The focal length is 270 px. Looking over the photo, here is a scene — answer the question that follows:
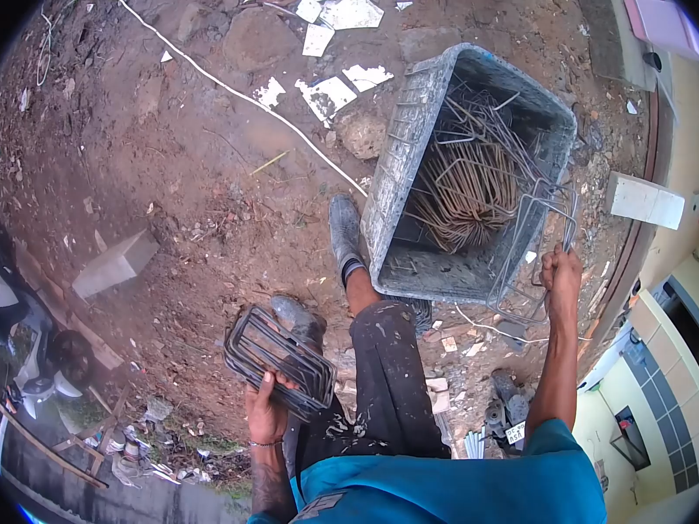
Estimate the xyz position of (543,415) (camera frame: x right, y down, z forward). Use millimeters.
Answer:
(287, 229, 274)

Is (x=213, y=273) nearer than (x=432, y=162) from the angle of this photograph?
No

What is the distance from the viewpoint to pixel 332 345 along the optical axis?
131.1cm

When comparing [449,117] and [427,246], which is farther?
[427,246]

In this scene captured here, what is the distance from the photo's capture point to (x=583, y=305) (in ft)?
4.67

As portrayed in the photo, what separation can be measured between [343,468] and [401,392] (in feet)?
0.60

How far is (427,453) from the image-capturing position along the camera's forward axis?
0.37 metres

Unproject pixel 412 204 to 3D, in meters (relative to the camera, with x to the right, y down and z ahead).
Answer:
(0.185, -0.169, 0.768)

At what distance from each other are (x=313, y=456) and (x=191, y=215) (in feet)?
2.96

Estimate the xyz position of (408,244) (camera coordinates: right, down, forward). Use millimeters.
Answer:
(204, -60, 914)

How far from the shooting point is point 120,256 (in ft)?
2.29

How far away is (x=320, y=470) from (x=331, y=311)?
0.81 metres

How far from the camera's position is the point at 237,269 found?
1029 mm

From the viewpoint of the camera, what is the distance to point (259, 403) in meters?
0.33

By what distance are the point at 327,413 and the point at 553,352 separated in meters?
0.45

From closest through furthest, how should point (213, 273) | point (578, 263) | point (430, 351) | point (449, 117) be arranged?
1. point (578, 263)
2. point (449, 117)
3. point (213, 273)
4. point (430, 351)

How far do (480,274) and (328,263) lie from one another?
0.56m

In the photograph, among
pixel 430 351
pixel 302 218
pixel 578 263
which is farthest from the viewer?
pixel 430 351

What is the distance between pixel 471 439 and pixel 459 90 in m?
3.63

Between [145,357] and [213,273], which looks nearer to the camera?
[213,273]

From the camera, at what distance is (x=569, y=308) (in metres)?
0.29

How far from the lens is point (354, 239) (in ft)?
2.93

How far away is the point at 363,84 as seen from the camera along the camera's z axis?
2.193 feet
